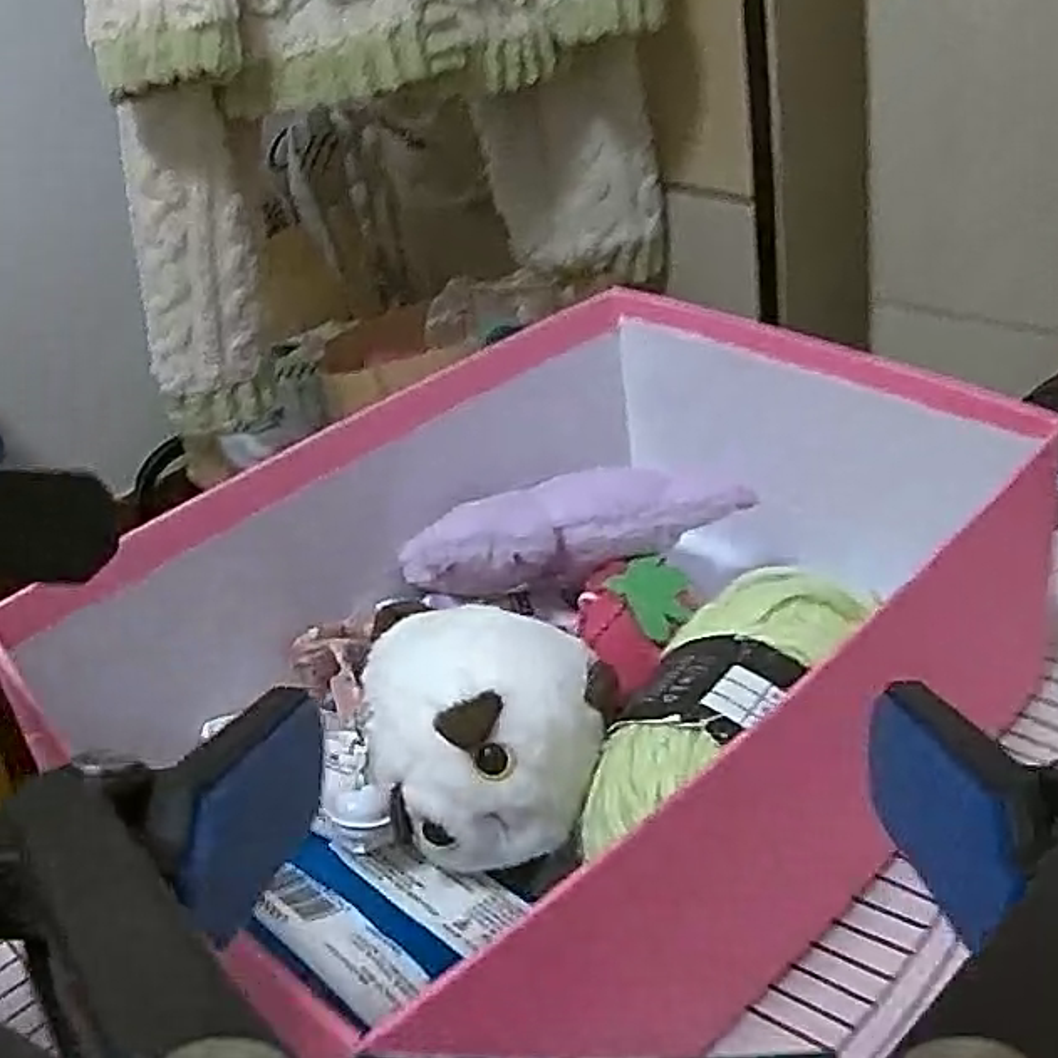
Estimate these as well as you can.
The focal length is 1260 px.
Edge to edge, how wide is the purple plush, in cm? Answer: 3.9
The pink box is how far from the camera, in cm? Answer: 29.5
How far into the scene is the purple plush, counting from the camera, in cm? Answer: 44.4
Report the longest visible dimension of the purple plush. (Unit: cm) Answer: 13.5
